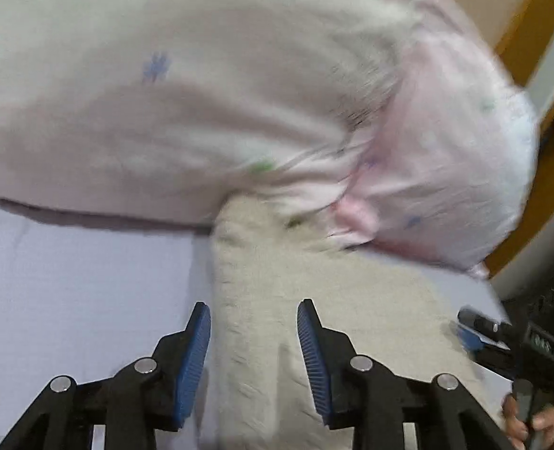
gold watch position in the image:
Can't see any gold watch.
deeper of pixel (463, 220) and pixel (452, 406):
Pixel (463, 220).
white-pink pillow in view:
True.
pale lilac bed sheet pixel:
(20, 288)
